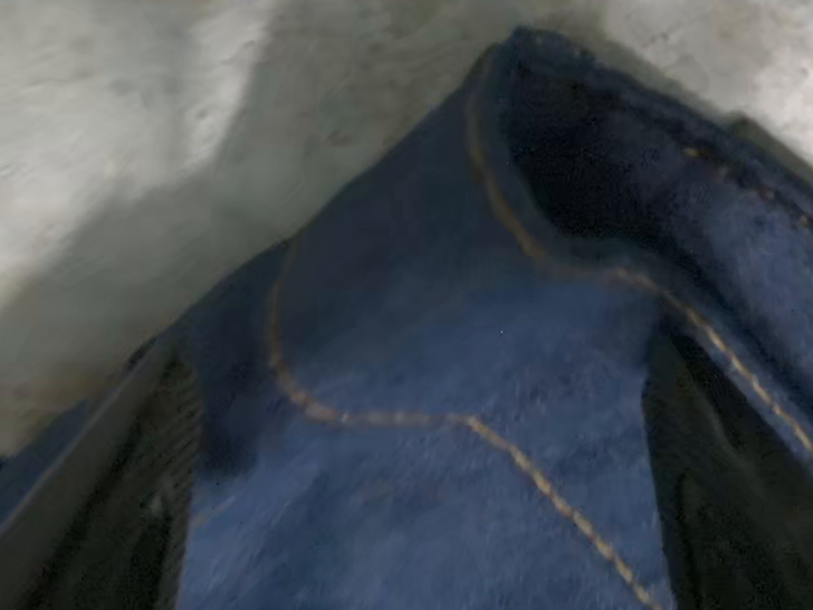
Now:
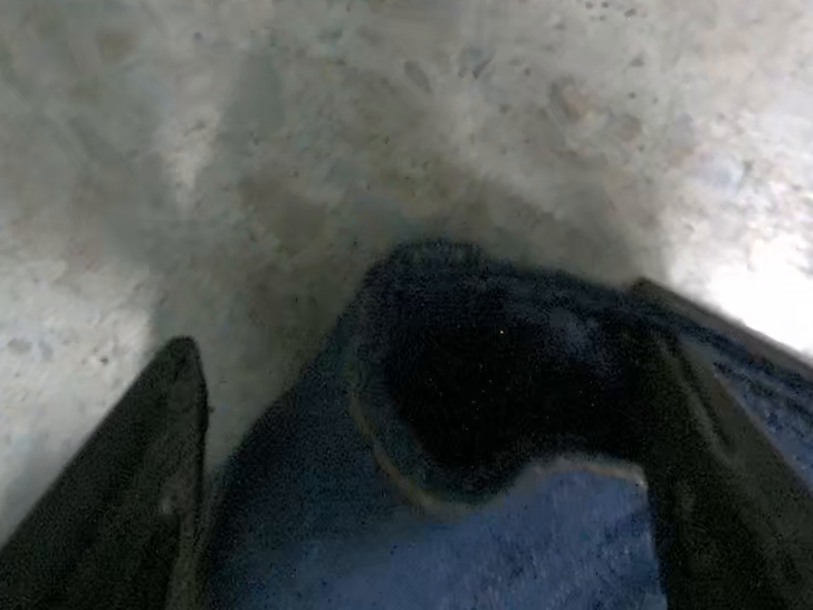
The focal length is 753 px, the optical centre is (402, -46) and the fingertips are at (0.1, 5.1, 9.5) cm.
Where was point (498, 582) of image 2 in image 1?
[547, 395]
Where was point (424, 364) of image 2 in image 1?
[530, 138]
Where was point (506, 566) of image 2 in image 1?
[558, 382]
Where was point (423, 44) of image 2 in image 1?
out of view
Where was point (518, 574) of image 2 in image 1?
[568, 392]
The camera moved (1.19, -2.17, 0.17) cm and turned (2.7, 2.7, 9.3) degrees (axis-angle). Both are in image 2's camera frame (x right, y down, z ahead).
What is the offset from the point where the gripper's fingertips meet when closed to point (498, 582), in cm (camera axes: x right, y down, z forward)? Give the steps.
In image 1: (547, 395)
Lens distortion: small
Corrected for the turn = (547, 395) rotated by (-2.7, -2.7, -9.3) degrees = (587, 412)
Disparity in y = 412 - 582 = -170 px
Pixels from centre = 412 - (-46) = 458 px
Depth = (focal length * move down - pixels from centre * move ahead) / disparity = (753 * (-2.17) - 458 * 0.17) / (-170) = (-1634.01 - 77.86) / (-170) = -1711.87 / (-170) = 10.1 cm
Right of the camera ≈ 1.3 cm
Down from the camera ≈ 7.9 cm
From the fingertips = (right, down, depth) - fingertips = (1.3, 7.9, 10.1) - (0.1, 5.1, 9.5) = (1.2, 2.8, 0.6) cm
If I closed now, would that point be between the fingertips? no
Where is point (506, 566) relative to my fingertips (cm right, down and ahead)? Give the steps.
In image 1: (558, 382)
Lens distortion: small
Corrected for the turn = (558, 382) rotated by (-2.7, -2.7, -9.3) degrees = (596, 396)
Disparity in y = 396 - 566 = -170 px
Pixels from centre = 396 - (-46) = 442 px
Depth = (focal length * move down - pixels from centre * move ahead) / disparity = (753 * (-2.17) - 442 * 0.17) / (-170) = (-1634.01 - 75.14) / (-170) = -1709.15 / (-170) = 10.1 cm
Right of the camera ≈ 1.4 cm
Down from the camera ≈ 7.7 cm
From the fingertips = (right, down, depth) - fingertips = (1.4, 7.7, 10.1) - (0.1, 5.1, 9.5) = (1.3, 2.6, 0.6) cm
If I closed now, would that point be between the fingertips? no
